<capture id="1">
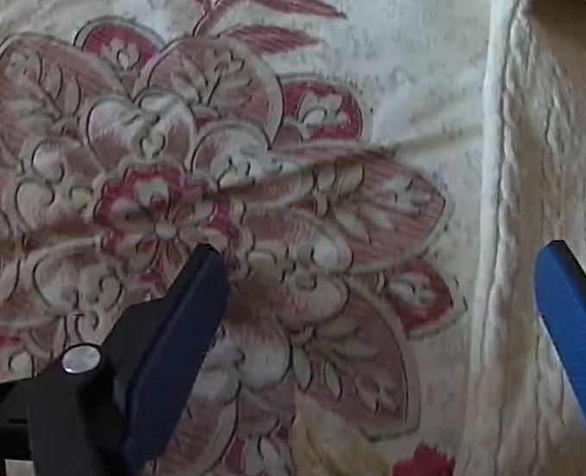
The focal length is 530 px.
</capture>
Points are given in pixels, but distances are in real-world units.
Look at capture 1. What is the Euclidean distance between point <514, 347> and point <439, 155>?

It comes to 60 mm.

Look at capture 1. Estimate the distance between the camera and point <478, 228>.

Estimated at 143 mm.

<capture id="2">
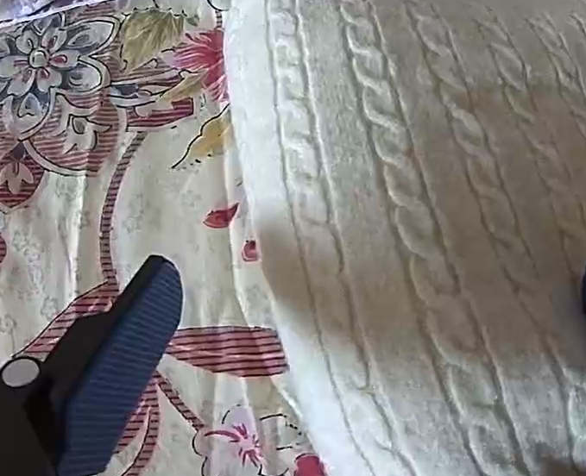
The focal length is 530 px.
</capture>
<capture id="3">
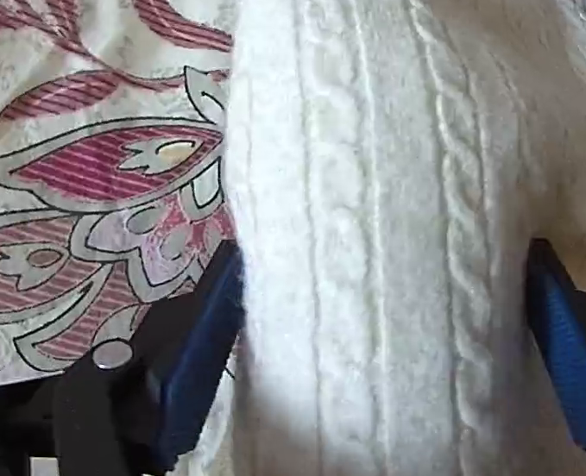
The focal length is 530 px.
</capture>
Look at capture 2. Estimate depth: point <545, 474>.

It's 94 mm away.

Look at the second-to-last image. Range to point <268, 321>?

Looks like 162 mm.

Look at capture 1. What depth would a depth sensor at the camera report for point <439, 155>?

149 mm.

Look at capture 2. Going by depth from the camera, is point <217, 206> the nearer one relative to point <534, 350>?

no

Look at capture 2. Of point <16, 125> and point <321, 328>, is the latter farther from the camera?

no

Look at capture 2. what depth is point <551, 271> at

Maybe 114 mm.

